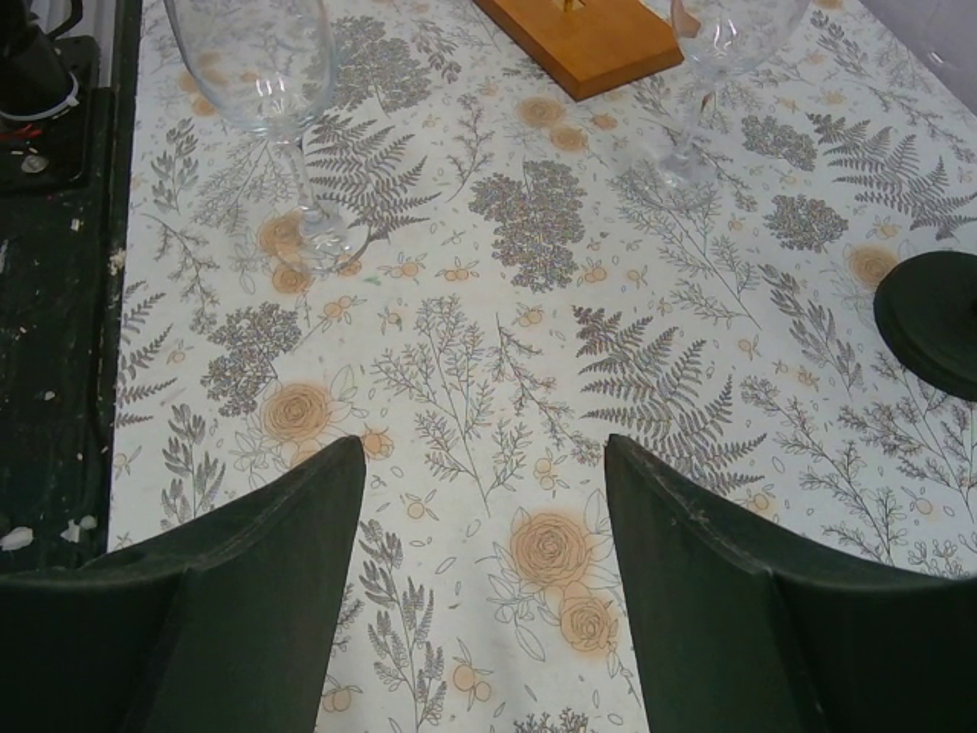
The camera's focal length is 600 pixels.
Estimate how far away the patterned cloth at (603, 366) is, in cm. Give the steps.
Real size: about 50.4 cm
Edges: (121, 366), (899, 366)
Size in the image = 899 - 121 = 778 px
Depth = focal length * real size / size in the image = 600 * 50.4 / 778 = 38.9 cm
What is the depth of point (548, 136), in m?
0.494
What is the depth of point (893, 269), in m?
0.417
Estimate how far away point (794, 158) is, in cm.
48.4
